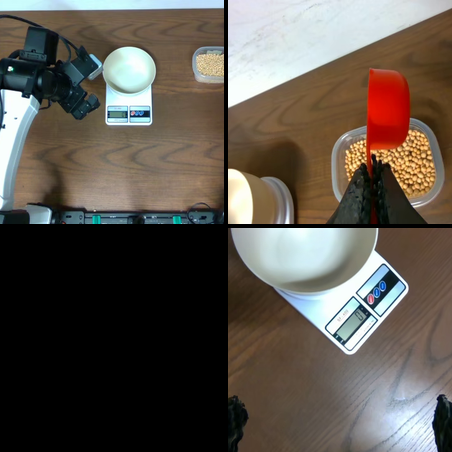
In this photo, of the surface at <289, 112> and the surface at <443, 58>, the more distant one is the surface at <289, 112>.
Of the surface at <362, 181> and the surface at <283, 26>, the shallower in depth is the surface at <362, 181>.
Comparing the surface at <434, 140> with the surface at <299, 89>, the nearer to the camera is the surface at <434, 140>.
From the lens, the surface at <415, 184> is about 26.0 centimeters away.
